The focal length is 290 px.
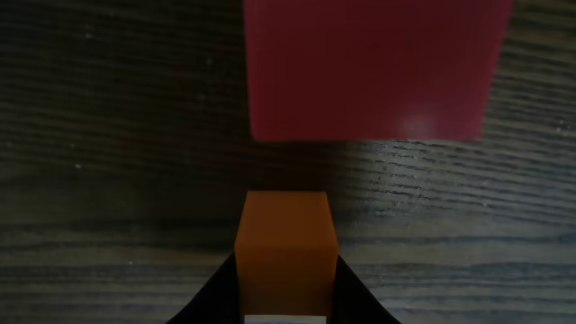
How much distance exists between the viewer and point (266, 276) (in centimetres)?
7.9

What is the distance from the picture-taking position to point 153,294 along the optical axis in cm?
11.7

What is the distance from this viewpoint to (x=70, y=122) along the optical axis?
0.292 feet

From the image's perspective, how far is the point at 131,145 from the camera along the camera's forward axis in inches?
3.59

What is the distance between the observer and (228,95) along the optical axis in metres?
0.084

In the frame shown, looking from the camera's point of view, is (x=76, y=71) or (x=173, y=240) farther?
(x=173, y=240)

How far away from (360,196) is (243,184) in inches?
1.51

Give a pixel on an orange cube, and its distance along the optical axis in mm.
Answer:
[286,247], 76 mm

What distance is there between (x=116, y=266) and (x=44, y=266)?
2.9 centimetres

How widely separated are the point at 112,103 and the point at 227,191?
0.143 ft

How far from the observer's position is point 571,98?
0.265ft

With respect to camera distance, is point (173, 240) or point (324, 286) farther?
point (173, 240)

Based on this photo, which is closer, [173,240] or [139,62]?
[139,62]

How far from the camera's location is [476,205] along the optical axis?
0.312 feet

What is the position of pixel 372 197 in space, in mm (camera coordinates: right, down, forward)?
(30, 11, 95)

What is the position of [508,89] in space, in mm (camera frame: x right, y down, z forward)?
(63, -20, 81)

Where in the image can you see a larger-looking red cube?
[369,67]

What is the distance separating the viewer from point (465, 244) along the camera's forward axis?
3.99 inches

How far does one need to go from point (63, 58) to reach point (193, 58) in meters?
0.037
